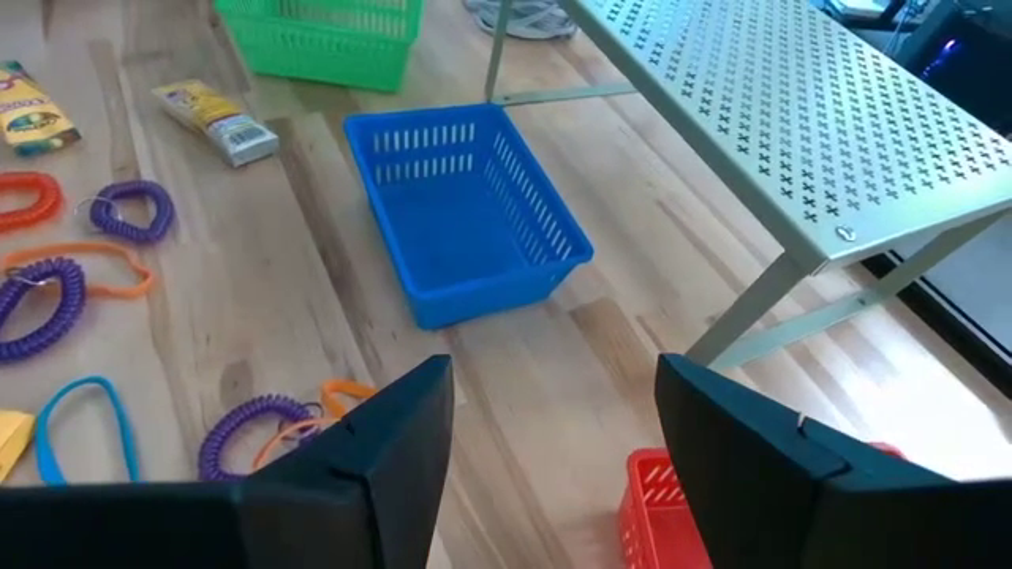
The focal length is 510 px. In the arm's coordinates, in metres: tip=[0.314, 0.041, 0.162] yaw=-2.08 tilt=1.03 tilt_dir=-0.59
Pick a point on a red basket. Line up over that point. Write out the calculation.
Red basket: pixel (644, 538)
Where the gripper would land: (489, 547)
Error right in the picture: about 0.062 m
Error up in the picture: about -0.004 m
Picture right, in the arm's axes = (cos(yaw), sin(yaw)) = (cos(-2.08), sin(-2.08)) = (-0.487, -0.873)
Picture up, in the arm's axes = (-sin(yaw), cos(yaw)) = (0.873, -0.487)
Move = error right * picture right + error up * picture up = 0.062 * (-0.487, -0.873) + (-0.004) * (0.873, -0.487) = (-0.034, -0.052) m
Target = tip + move = (0.314, 0.041) + (-0.034, -0.052) = (0.280, -0.011) m
Distance to move = sqrt((-0.034)^2 + (-0.052)^2) = 0.062 m
Already lined up (within 0.02 m)? 0.062 >= 0.02, so no
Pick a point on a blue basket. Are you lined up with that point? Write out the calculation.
Blue basket: pixel (486, 239)
Where the gripper would land: (489, 547)
Error right in the picture: about -0.010 m
Error up in the picture: about 0.199 m
Picture right, in the arm's axes = (cos(yaw), sin(yaw)) = (cos(-2.08), sin(-2.08)) = (-0.487, -0.873)
Picture up, in the arm's axes = (-sin(yaw), cos(yaw)) = (0.873, -0.487)
Move = error right * picture right + error up * picture up = -0.010 * (-0.487, -0.873) + 0.199 * (0.873, -0.487) = (0.179, -0.088) m
Target = tip + move = (0.314, 0.041) + (0.179, -0.088) = (0.493, -0.047) m
Distance to move = sqrt(0.179^2 + (-0.088)^2) = 0.199 m
Lined up (within 0.02 m)? 0.199 >= 0.02, so no
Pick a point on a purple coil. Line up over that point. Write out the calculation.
Purple coil: pixel (57, 267)
Where the gripper would land: (489, 547)
Error right in the picture: about -0.244 m
Error up in the picture: about 0.124 m
Picture right, in the arm's axes = (cos(yaw), sin(yaw)) = (cos(-2.08), sin(-2.08)) = (-0.487, -0.873)
Picture up, in the arm's axes = (-sin(yaw), cos(yaw)) = (0.873, -0.487)
Move = error right * picture right + error up * picture up = -0.244 * (-0.487, -0.873) + 0.124 * (0.873, -0.487) = (0.227, 0.153) m
Target = tip + move = (0.314, 0.041) + (0.227, 0.153) = (0.541, 0.194) m
Distance to move = sqrt(0.227^2 + 0.153^2) = 0.274 m
Already lined up (within 0.02 m)? 0.274 >= 0.02, so no
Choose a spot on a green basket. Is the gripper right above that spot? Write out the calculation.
Green basket: pixel (339, 41)
Where the gripper would land: (489, 547)
Error right in the picture: about -0.142 m
Error up in the picture: about 0.361 m
Picture right, in the arm's axes = (cos(yaw), sin(yaw)) = (cos(-2.08), sin(-2.08)) = (-0.487, -0.873)
Picture up, in the arm's axes = (-sin(yaw), cos(yaw)) = (0.873, -0.487)
Move = error right * picture right + error up * picture up = -0.142 * (-0.487, -0.873) + 0.361 * (0.873, -0.487) = (0.384, -0.052) m
Target = tip + move = (0.314, 0.041) + (0.384, -0.052) = (0.698, -0.011) m
Distance to move = sqrt(0.384^2 + (-0.052)^2) = 0.388 m
Lined up (within 0.02 m)? 0.388 >= 0.02, so no
